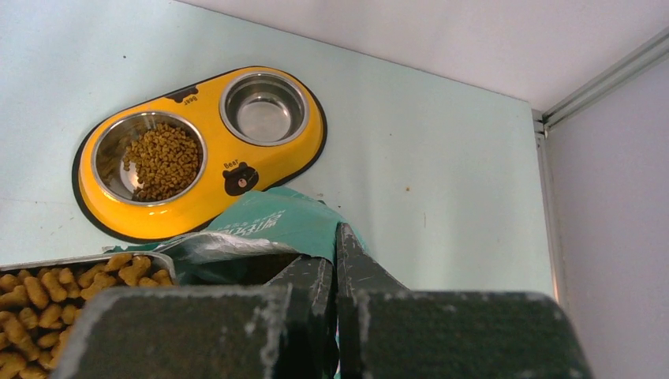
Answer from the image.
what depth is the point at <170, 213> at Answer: 17.2 inches
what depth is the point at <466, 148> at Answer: 25.3 inches
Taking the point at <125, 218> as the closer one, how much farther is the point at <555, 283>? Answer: 6.9 inches
